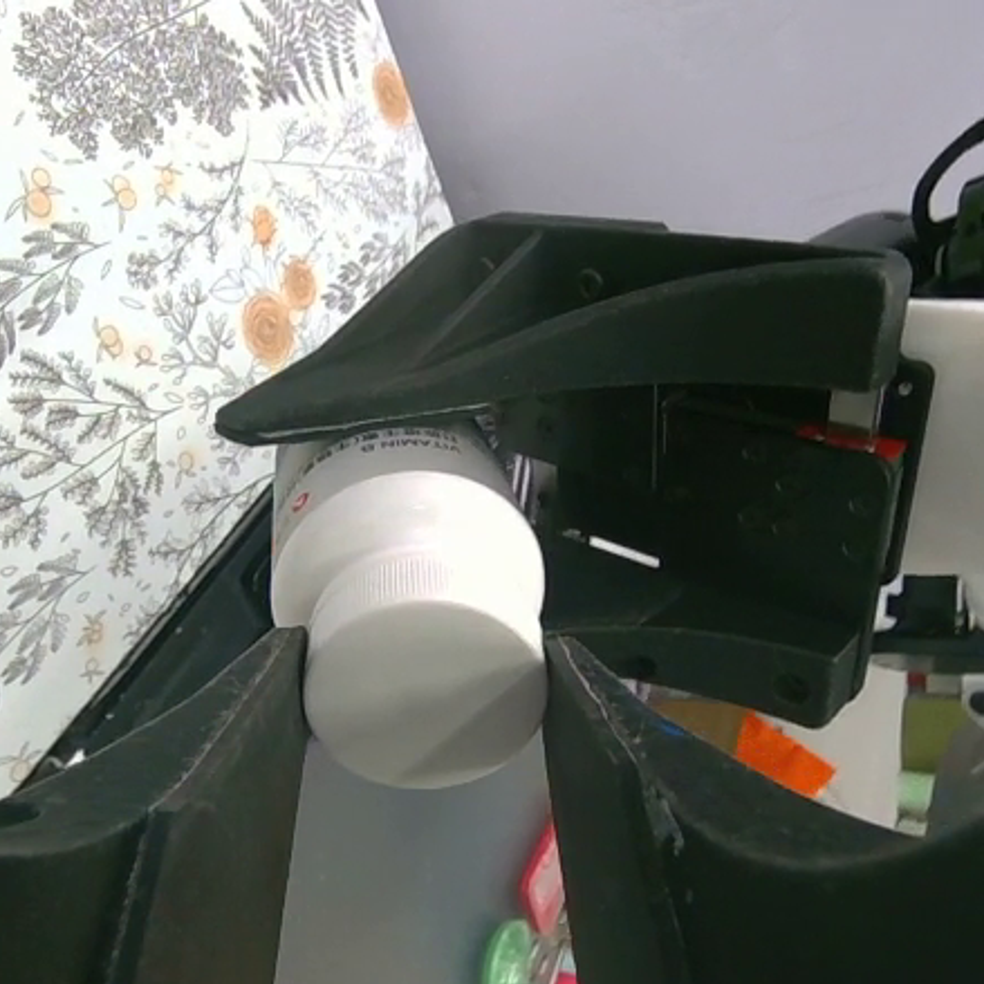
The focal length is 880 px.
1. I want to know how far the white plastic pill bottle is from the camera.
around 5.3 in
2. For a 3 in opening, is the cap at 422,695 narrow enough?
yes
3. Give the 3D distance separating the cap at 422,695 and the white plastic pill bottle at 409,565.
around 0.8 in
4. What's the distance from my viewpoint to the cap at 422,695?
around 5.4 in
